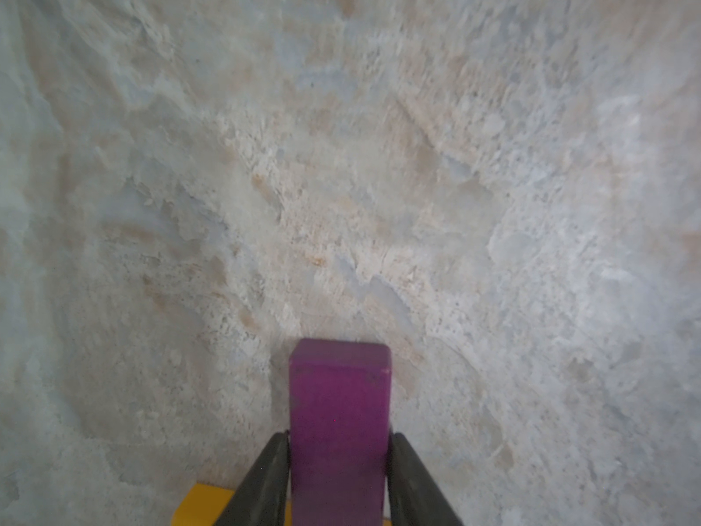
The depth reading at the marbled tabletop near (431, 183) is 8 cm.
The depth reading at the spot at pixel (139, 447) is 11 cm.
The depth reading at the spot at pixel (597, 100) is 8 cm.
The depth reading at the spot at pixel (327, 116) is 8 cm.
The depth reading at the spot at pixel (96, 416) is 10 cm.
